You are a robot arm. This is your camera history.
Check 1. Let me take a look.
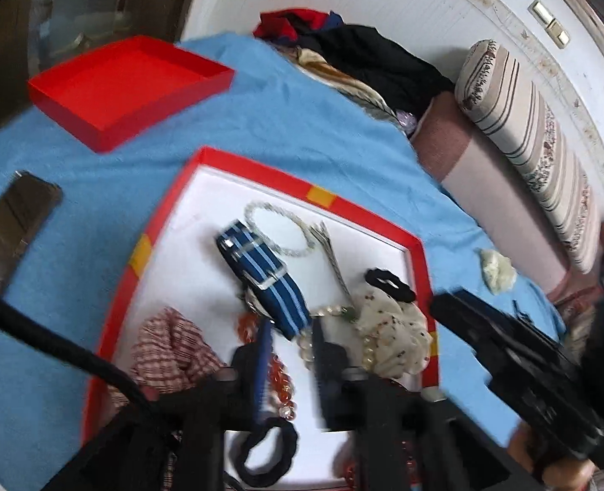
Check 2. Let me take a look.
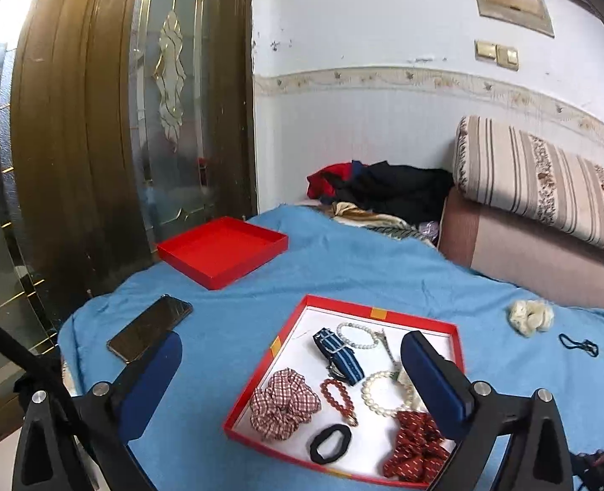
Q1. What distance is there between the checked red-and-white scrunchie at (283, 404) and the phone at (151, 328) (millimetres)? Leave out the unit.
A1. 250

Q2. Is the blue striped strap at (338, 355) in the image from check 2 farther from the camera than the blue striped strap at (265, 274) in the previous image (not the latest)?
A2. yes

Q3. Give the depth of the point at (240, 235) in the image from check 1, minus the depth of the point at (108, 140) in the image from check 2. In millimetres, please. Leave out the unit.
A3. -424

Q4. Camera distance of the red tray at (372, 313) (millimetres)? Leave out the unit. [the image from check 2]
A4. 394

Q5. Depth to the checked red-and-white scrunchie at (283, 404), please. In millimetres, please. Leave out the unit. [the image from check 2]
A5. 232

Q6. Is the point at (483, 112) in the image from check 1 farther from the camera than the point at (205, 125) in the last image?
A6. no

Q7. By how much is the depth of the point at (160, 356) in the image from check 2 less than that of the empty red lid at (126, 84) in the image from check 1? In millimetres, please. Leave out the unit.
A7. 166

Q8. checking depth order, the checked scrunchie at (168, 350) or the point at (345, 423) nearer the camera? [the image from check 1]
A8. point at (345, 423)

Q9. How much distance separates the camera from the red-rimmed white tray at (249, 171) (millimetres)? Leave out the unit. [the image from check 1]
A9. 232

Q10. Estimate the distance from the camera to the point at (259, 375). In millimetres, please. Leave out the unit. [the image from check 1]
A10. 80

